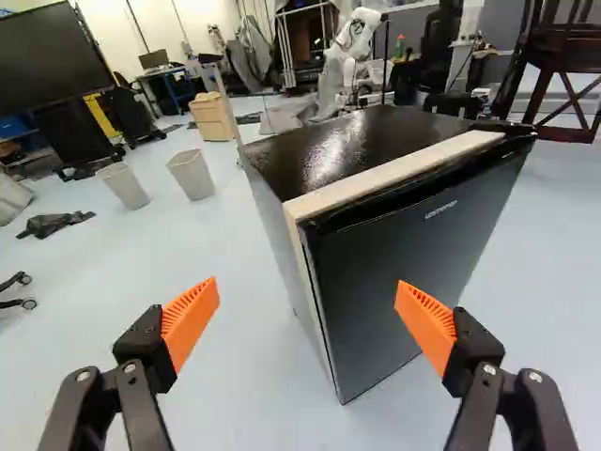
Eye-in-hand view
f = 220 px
Whats the length of the grey bin at pixel (189, 168)
(Unit: metres)
~0.42 metres.
Can I get the width of the grey bin at pixel (189, 168)? (Unit: metres)
~0.28 metres.
the depth at the grey bin at pixel (189, 168)? (Unit: metres)
~1.89 metres.
